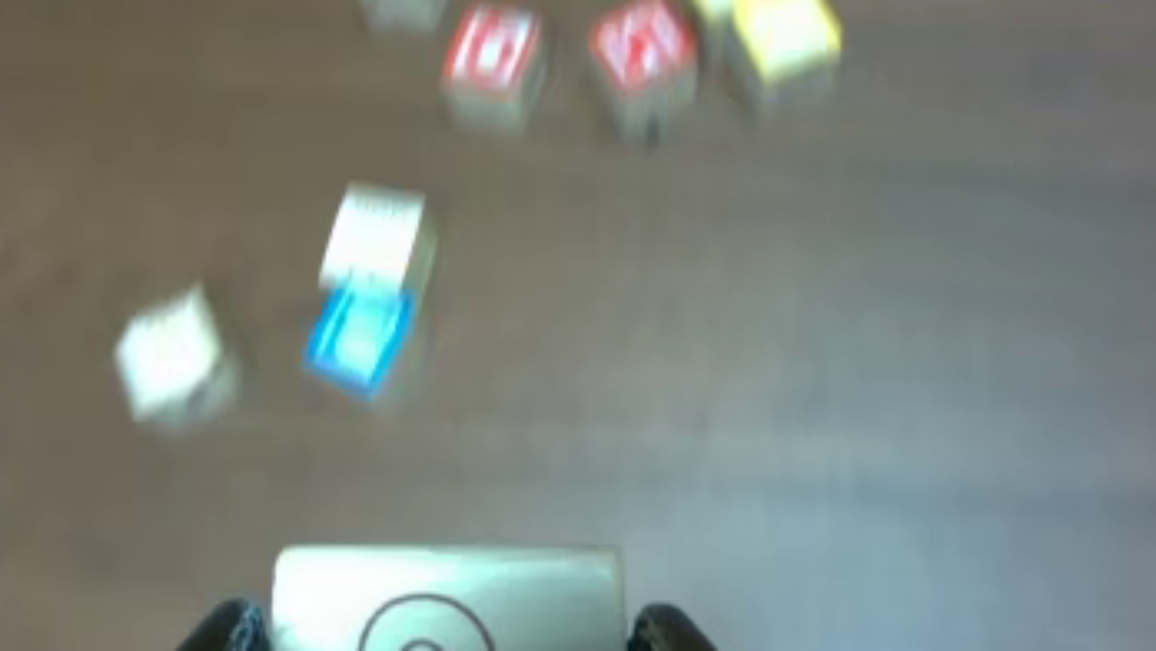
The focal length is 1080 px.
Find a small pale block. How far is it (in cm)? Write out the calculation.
Location: (177, 373)
Endpoints: (123, 386), (220, 344)
Apparent size = √((220 − 123)² + (386 − 344)²) = 106 px
Actual size ≈ 3.8 cm
Distance = focal length × actual size / apparent size = 1080 × 3.8 / 106 = 38.7 cm
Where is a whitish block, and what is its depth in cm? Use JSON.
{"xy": [443, 646], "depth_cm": 9.3}
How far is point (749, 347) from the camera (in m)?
0.37
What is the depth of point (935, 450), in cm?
34.5
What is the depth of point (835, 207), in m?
0.38
